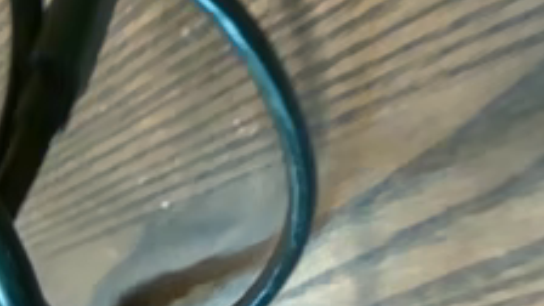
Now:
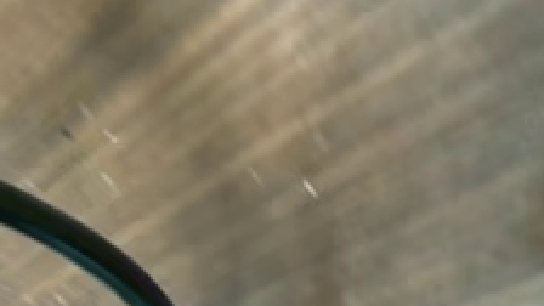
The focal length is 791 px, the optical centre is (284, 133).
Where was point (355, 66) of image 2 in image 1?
out of view
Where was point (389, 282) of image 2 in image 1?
out of view
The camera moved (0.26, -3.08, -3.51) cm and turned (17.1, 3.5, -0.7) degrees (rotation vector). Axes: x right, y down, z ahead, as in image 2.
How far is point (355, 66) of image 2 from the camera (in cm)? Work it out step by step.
Match in image 1: out of view, so can't triangulate
Depth by eye: about 11.9 cm
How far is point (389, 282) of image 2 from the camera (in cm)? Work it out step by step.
Match in image 1: out of view, so can't triangulate
Depth by eye: about 13.1 cm
